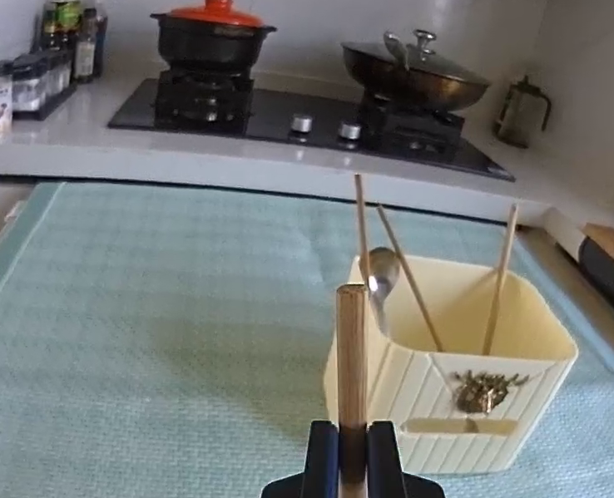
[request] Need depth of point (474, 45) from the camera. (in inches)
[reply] I'd say 49.9 inches.
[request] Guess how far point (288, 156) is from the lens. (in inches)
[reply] Depth: 30.9 inches.
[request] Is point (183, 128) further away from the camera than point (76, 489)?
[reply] yes
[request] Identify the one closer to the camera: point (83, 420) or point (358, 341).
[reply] point (358, 341)
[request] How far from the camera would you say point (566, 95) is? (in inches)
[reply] The depth is 44.9 inches.
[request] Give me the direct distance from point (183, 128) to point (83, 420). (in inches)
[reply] Close to 22.8 inches.
